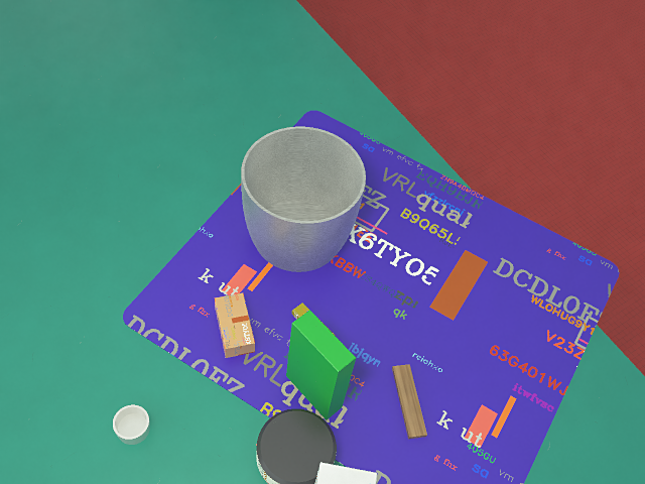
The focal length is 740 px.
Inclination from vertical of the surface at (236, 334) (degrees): 90
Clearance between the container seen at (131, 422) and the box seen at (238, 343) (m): 0.11
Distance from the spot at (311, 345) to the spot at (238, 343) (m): 0.14
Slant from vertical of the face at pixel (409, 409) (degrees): 89
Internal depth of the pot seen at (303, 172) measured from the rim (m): 0.12
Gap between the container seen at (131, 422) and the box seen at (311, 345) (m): 0.16
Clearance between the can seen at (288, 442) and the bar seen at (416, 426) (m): 0.09
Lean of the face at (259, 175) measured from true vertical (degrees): 5
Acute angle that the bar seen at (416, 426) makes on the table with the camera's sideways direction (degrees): 81
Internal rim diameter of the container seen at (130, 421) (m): 0.03
